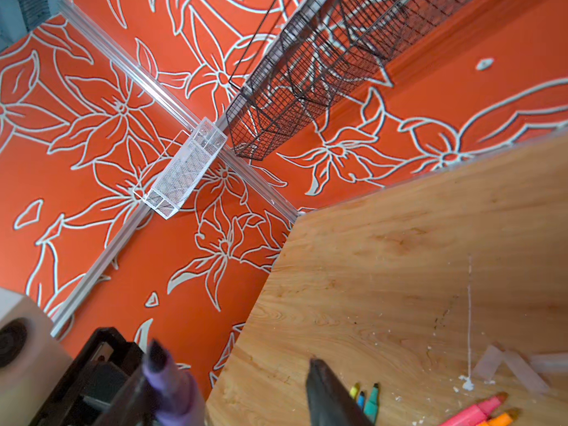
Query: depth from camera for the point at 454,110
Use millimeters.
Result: about 557 millimeters
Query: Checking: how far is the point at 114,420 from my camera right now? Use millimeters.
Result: about 60 millimeters
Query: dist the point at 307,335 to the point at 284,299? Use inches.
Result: about 6.0 inches
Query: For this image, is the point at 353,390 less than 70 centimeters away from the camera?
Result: yes
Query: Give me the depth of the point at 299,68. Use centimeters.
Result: about 58.8 centimeters
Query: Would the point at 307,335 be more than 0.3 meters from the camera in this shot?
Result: yes
